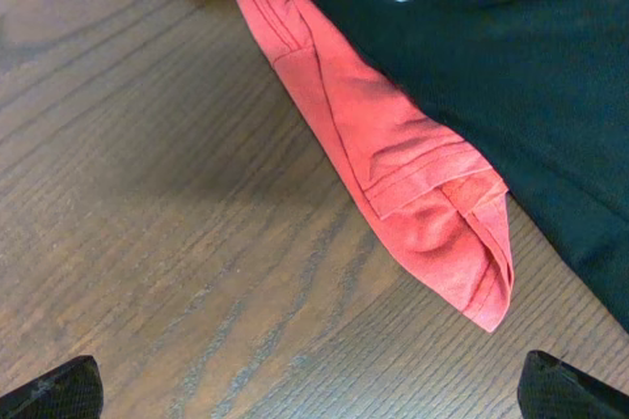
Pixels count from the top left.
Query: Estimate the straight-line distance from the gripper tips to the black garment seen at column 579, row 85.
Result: approximately 228 millimeters
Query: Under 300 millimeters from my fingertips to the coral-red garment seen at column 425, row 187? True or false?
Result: true
